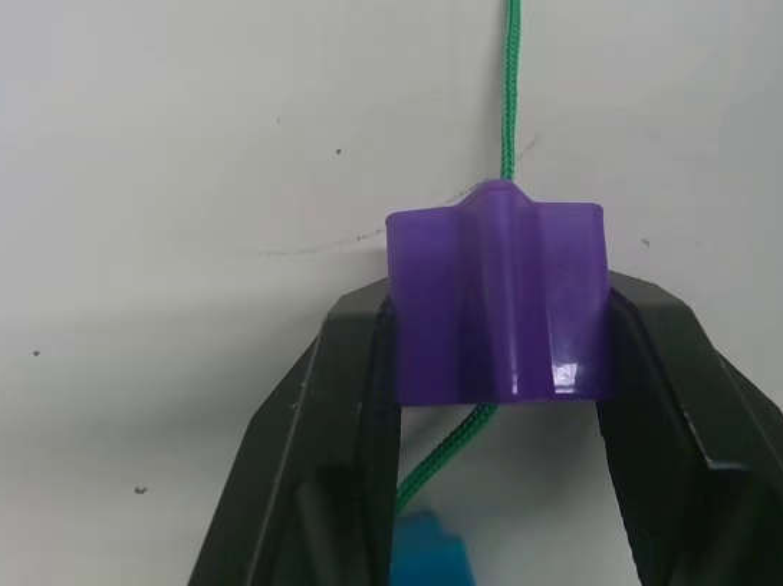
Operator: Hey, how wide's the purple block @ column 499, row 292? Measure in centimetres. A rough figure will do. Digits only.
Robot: 3
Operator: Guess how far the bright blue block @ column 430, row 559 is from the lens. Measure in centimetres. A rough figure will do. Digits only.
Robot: 9
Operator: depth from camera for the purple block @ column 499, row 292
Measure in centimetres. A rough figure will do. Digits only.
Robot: 8
